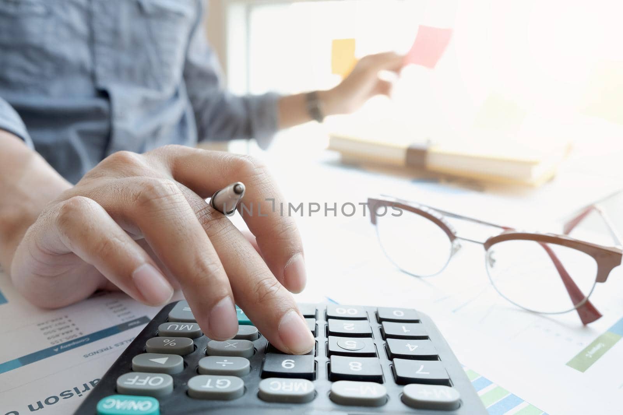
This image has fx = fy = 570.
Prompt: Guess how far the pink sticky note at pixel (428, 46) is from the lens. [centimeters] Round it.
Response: Roughly 97 cm from the viewpoint.

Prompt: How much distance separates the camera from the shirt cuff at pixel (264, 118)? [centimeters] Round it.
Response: That's 120 cm.

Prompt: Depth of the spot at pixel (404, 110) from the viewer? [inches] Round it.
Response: It's 44 in away.

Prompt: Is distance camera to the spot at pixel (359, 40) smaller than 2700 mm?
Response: Yes.

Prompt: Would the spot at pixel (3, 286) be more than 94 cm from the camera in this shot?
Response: No.

